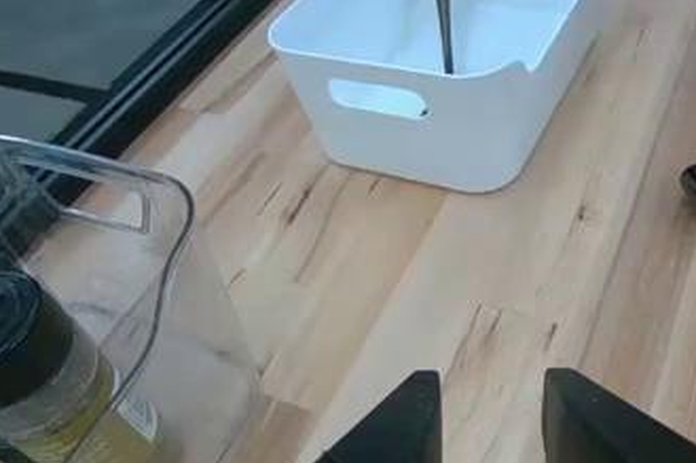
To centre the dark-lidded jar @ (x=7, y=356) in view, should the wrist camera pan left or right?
Left
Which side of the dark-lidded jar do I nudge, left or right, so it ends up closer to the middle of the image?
Left
